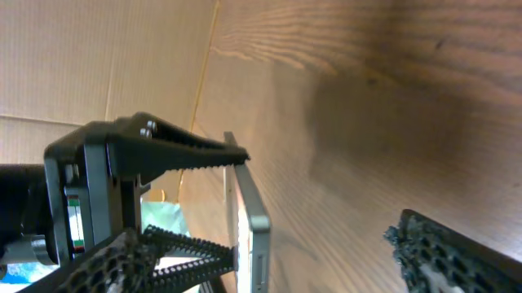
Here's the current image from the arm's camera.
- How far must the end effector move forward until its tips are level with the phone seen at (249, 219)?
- 0.016 metres.
